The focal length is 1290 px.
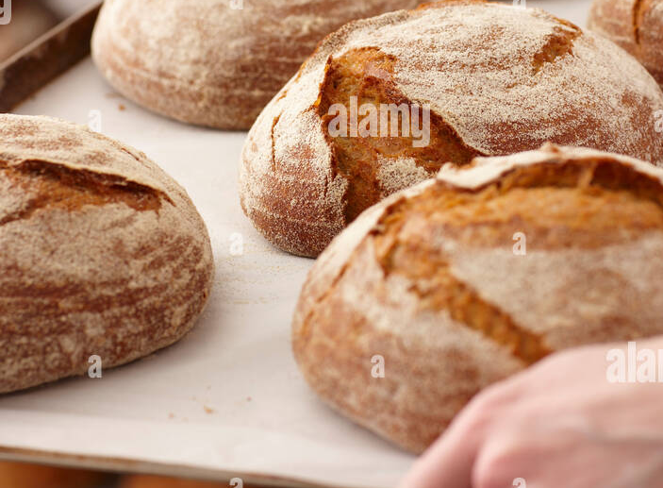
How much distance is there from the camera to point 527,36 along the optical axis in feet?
4.45

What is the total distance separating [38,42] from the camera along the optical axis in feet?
5.83

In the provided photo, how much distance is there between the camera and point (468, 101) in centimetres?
129

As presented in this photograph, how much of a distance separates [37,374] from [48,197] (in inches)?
6.1

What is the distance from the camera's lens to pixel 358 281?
105 centimetres

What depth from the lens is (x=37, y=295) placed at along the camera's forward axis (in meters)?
1.10

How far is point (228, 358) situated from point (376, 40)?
396mm

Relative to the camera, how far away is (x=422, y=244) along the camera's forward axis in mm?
1018

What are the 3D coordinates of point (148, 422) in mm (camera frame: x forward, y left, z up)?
(1076, 150, -146)

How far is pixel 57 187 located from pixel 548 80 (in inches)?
20.4

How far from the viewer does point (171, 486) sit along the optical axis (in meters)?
2.31

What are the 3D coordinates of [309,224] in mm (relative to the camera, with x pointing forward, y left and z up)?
(1311, 22, 20)

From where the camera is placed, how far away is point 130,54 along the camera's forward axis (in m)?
1.66

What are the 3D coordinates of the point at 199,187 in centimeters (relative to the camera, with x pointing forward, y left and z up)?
(151, 15, 7)

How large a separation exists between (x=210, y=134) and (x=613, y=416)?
0.98m

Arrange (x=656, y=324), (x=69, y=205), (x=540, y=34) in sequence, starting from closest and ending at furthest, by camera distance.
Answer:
1. (x=656, y=324)
2. (x=69, y=205)
3. (x=540, y=34)

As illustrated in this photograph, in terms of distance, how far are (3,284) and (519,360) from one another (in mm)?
435

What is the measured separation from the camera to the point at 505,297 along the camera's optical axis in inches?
38.4

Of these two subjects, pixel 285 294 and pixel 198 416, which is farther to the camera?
pixel 285 294

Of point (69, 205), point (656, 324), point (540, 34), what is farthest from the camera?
point (540, 34)

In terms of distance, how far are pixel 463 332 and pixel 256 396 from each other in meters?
0.22

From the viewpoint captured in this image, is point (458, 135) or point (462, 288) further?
point (458, 135)
